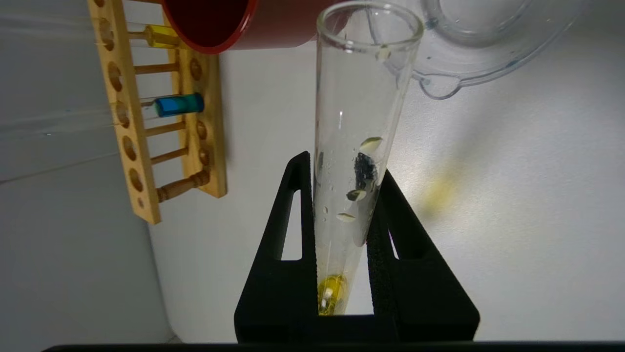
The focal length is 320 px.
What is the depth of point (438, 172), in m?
0.199
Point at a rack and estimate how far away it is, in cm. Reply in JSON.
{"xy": [192, 66], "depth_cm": 30.2}
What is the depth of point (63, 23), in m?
0.205
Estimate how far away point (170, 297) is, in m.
0.586
